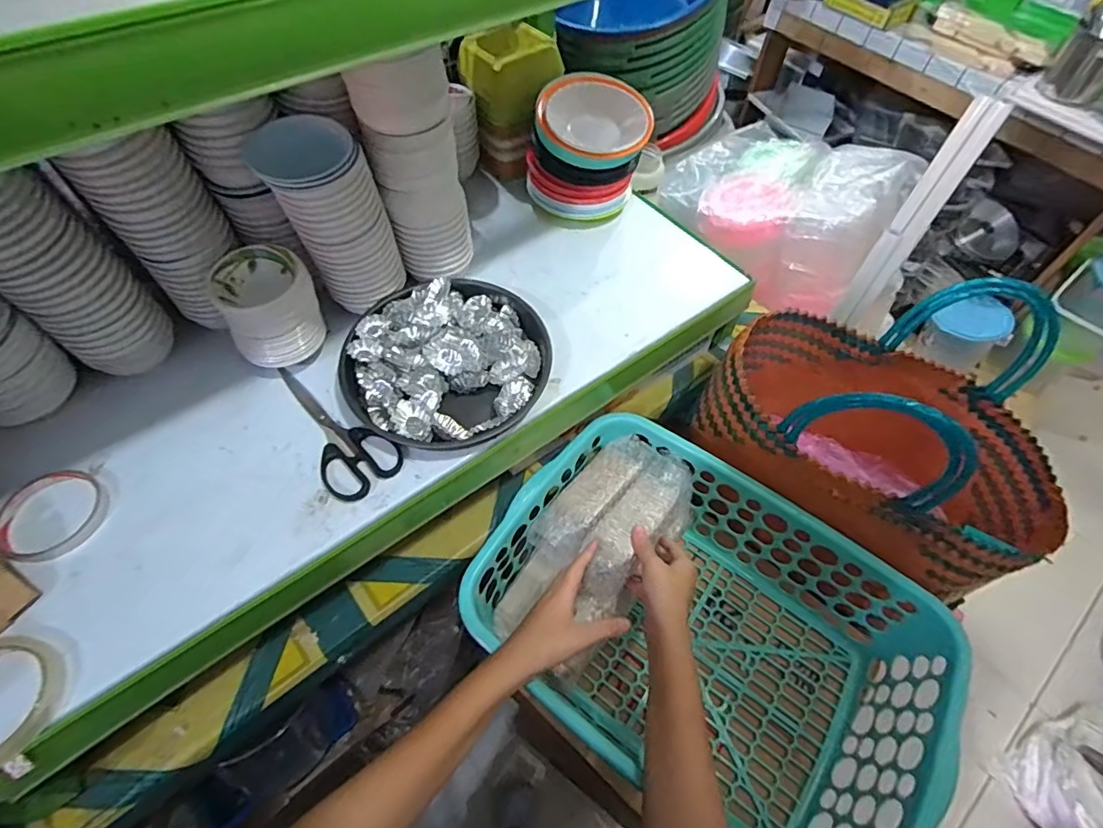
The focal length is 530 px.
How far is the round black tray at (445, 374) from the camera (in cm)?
57.4
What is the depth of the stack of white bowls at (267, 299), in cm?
54.5
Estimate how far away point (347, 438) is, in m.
0.53
